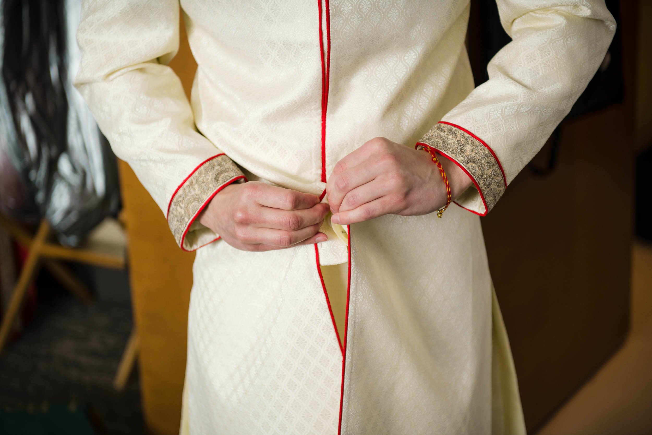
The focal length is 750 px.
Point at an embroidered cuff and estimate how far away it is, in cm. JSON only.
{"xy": [199, 200], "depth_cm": 86.6}
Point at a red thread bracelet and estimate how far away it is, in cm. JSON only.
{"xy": [443, 177], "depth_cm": 81.7}
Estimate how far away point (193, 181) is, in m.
0.87
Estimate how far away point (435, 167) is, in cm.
81.5
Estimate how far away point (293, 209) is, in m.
0.80
